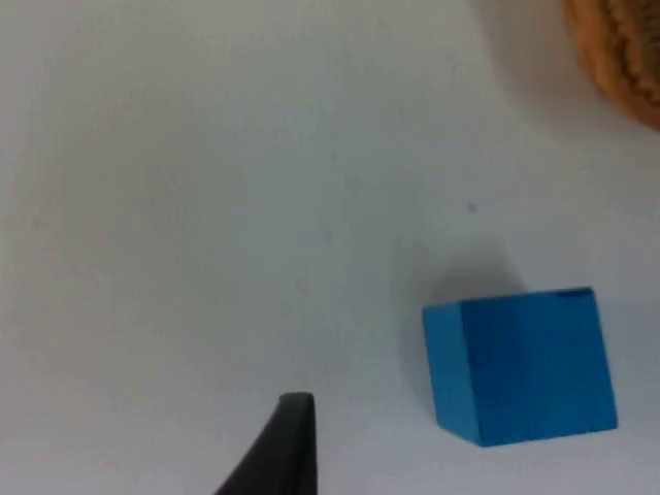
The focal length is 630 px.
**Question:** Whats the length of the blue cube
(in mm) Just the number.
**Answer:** 66

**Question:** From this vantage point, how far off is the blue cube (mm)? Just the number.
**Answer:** 206

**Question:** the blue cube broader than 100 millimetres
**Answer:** No

